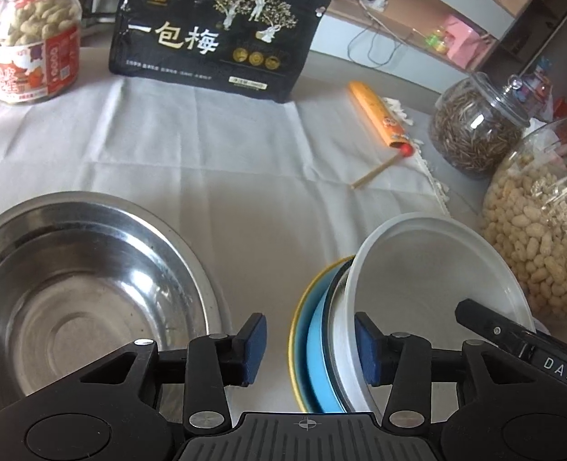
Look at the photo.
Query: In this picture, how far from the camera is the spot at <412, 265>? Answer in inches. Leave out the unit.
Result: 7.2
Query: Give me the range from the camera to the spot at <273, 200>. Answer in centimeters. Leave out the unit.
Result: 32.8
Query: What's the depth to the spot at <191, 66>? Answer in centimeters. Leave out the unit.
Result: 36.2
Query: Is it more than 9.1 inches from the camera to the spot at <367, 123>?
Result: yes
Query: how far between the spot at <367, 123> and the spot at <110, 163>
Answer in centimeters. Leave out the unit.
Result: 36.2
